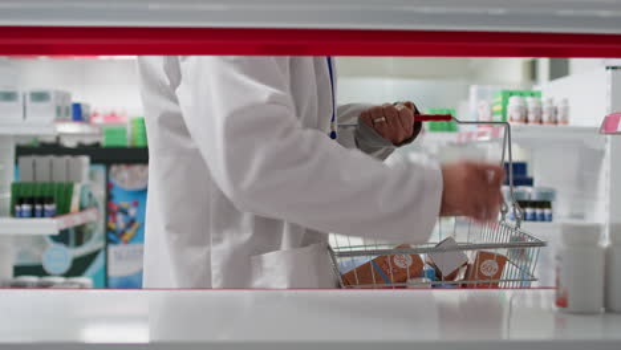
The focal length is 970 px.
Input: Length of the straight line joining the white pill bottle at (580, 269) and the surface at (516, 39)?
A) 0.33 meters
B) 0.11 meters
C) 0.19 meters
D) 0.58 meters
Output: A
Input: How far does the white pill bottle at (580, 269) lie from the point of view of this shot?
A) 2.13 meters
B) 5.50 meters
C) 1.33 meters
D) 3.42 meters
Output: C
Input: How far off is the surface at (208, 237) from the orange medicine box at (386, 269)?
A) 0.07 meters
B) 0.03 meters
C) 0.15 meters
D) 0.31 meters
Output: D
Input: Is the orange medicine box at (386, 269) or the surface at (604, 232) the nearer one?
A) the orange medicine box at (386, 269)
B) the surface at (604, 232)
Output: B
Input: Let me know whether the surface at (591, 17) is farther from the camera than 0.8 meters.
A) No
B) Yes
Output: B
Input: Please report the distance between the lens and the surface at (516, 39).
A) 1.26 meters
B) 0.83 meters
Output: A
Input: Find the distance between the surface at (604, 232) and the surface at (591, 17).
A) 0.31 meters
B) 0.52 meters
C) 0.11 meters
D) 0.18 meters
Output: A
